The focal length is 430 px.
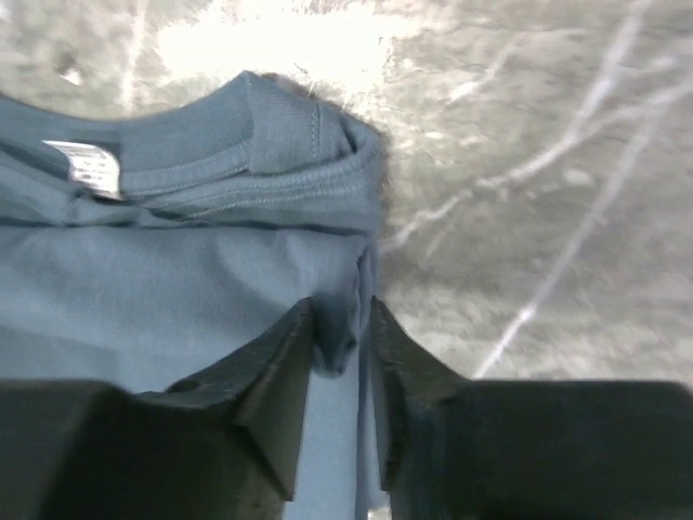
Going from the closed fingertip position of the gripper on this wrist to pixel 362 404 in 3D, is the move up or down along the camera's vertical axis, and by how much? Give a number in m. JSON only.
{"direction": "down", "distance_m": 0.042}

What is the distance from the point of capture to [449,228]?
0.16m

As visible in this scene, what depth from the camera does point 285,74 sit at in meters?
0.15

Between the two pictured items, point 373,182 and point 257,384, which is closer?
point 257,384

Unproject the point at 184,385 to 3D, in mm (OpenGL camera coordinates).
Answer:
(-31, -23, -77)

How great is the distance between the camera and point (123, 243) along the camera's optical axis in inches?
6.79

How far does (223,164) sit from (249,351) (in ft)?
0.31

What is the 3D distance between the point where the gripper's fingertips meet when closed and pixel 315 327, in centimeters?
1.3

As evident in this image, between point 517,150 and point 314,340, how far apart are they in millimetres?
98

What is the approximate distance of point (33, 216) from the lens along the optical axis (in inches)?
7.57

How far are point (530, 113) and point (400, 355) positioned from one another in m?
0.10

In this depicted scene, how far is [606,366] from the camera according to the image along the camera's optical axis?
17.0 centimetres

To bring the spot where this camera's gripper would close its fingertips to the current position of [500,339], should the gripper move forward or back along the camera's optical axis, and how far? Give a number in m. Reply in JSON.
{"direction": "forward", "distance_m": 0.027}

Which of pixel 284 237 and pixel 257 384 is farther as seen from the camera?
pixel 284 237

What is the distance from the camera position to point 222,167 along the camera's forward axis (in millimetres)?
166

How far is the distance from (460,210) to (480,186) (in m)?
0.01

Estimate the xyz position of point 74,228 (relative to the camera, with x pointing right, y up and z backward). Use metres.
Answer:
(-0.122, 0.013, -0.183)

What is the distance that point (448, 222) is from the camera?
16.2 cm

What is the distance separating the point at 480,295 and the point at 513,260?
0.063 ft

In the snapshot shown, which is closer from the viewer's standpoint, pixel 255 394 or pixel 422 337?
pixel 255 394

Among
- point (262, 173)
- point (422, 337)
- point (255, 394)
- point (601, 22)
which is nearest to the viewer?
point (255, 394)

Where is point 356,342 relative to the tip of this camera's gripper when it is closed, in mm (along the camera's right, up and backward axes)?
(6, -14, -12)

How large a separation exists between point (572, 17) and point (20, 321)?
24.7 cm

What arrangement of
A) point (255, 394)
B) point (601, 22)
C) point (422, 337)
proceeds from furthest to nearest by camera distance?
point (422, 337) > point (601, 22) > point (255, 394)

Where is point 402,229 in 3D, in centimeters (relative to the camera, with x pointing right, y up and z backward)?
(1.8, 1.1, -16.7)

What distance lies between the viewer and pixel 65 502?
31 millimetres

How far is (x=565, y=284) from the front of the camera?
0.529 feet
